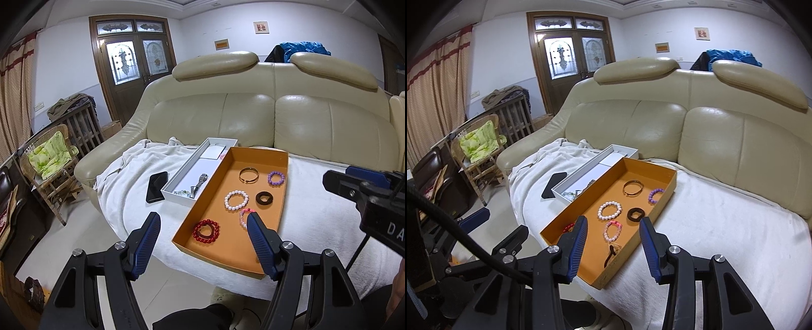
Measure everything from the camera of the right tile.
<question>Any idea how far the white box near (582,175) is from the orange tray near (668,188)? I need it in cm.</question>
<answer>Around 34 centimetres.</answer>
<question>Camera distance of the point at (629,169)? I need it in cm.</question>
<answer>Around 55 centimetres.</answer>
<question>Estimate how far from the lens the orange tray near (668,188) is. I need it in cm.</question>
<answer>Around 38 centimetres.</answer>
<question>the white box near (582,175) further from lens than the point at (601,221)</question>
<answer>Yes.</answer>
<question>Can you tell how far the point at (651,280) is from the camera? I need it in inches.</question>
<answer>Around 11 inches.</answer>
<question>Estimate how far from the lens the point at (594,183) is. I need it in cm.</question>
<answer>Around 46 centimetres.</answer>
